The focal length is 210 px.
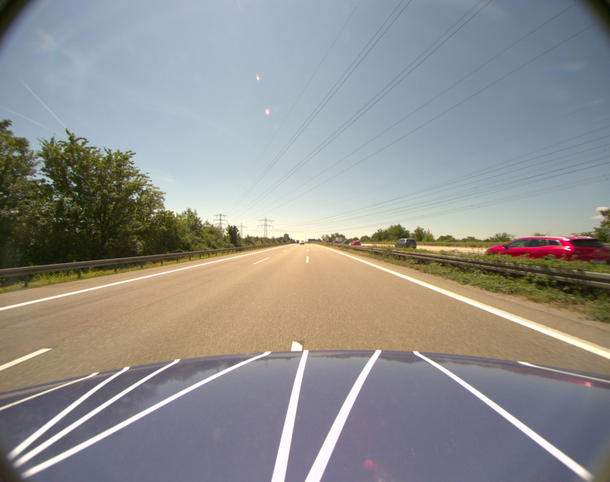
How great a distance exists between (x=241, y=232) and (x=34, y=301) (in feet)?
130

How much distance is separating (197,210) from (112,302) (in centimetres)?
2919

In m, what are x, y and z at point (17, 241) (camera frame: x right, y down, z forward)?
(-15.72, -0.09, 11.67)

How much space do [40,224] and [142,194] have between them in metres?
8.85

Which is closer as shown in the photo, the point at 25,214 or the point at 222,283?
the point at 222,283

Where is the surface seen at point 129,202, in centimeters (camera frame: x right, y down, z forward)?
(-1550, -354, 1883)

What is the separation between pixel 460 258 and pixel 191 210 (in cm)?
3432

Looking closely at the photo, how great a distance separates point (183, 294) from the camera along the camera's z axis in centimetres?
708

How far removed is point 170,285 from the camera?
29.2 ft

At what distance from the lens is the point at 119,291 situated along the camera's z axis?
7.91m

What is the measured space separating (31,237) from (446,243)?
48.3m

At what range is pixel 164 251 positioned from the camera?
2202 cm

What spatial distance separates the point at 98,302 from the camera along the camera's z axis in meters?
6.38

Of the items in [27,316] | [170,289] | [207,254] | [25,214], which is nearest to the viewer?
[27,316]

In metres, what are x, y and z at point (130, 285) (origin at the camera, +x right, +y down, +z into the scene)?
(-7.30, 1.76, 8.91)

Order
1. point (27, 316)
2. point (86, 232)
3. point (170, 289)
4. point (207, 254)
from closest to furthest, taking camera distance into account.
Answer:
point (27, 316) < point (170, 289) < point (86, 232) < point (207, 254)

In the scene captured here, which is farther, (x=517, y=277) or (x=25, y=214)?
(x=25, y=214)

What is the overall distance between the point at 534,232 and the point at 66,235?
46.4 m

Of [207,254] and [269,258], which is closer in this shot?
[269,258]

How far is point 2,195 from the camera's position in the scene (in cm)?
1188

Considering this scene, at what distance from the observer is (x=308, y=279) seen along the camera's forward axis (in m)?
9.04

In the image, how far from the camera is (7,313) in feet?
19.0

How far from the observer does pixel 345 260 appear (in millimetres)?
16457
